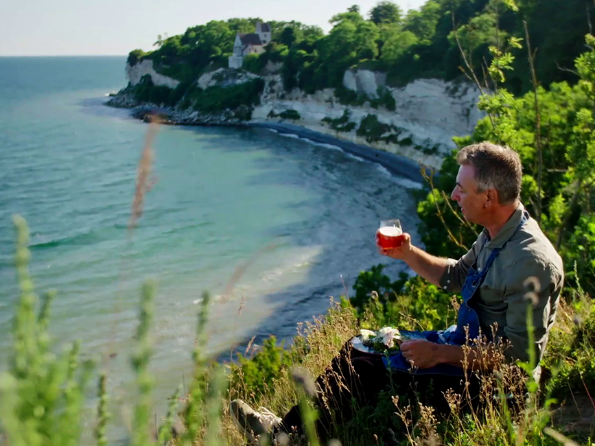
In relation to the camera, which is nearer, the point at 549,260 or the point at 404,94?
the point at 549,260

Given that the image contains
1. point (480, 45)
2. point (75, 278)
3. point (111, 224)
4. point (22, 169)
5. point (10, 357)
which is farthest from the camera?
point (22, 169)

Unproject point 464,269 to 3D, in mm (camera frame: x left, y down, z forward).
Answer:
(-896, 248, 3626)

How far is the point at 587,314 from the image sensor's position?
14.2ft

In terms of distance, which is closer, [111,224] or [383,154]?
[111,224]

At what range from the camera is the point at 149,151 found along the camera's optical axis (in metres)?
1.41

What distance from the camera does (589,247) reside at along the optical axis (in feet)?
21.8

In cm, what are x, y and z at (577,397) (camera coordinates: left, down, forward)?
(-148, 92, 355)

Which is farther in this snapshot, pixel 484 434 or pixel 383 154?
pixel 383 154

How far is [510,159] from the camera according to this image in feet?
10.3

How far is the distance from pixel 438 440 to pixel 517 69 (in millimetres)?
38556

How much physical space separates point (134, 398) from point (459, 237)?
12.2 metres

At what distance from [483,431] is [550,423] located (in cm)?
48

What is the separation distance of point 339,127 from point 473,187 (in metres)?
53.0

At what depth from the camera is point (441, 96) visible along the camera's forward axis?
45.2 metres

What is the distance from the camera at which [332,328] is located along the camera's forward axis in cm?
499

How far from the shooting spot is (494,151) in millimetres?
3135

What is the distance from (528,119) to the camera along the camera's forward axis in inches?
584

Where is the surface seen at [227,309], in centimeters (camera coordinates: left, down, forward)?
(203, 250, 1977)

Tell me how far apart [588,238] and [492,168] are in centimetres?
385

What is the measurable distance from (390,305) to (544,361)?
413 centimetres

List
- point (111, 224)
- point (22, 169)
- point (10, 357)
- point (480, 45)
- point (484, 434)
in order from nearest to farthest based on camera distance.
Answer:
point (10, 357) < point (484, 434) < point (111, 224) < point (480, 45) < point (22, 169)

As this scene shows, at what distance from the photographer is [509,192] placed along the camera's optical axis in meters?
3.15
